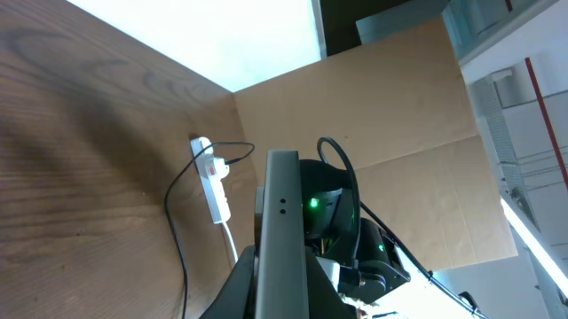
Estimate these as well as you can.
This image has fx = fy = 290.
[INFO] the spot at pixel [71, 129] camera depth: 0.38 m
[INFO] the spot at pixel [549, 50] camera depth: 2.23 m
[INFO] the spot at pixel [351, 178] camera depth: 0.29 m
